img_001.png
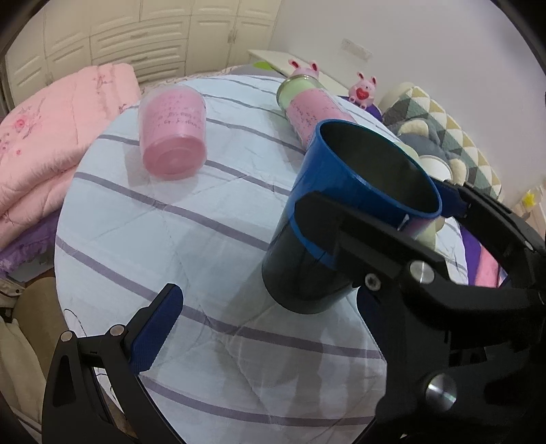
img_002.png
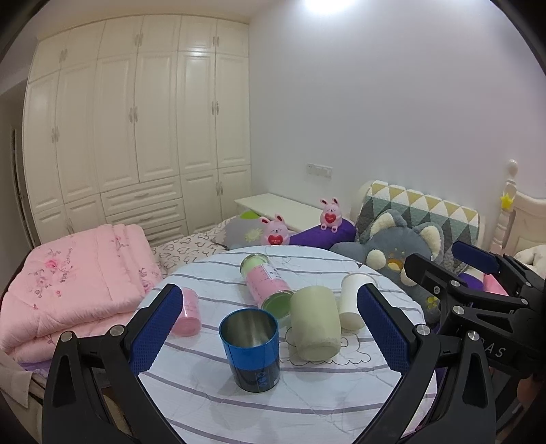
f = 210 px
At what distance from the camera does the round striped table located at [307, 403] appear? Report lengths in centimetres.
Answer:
19.5
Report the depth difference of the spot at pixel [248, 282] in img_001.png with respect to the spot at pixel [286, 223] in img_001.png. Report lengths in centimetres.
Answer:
3.8
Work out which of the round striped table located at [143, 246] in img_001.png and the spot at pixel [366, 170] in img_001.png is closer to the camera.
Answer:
spot at pixel [366, 170] in img_001.png
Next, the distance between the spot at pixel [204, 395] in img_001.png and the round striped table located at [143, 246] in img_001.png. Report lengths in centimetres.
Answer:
11.1
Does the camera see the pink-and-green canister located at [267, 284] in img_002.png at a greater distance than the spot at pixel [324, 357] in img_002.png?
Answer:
yes
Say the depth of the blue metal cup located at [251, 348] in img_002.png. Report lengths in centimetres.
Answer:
18.4
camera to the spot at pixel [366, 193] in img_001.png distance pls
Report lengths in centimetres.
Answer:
6.4
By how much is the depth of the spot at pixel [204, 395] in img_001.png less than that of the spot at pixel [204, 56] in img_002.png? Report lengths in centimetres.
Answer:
142.2
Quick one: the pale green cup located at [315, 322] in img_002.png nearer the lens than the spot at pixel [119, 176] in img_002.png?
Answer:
yes
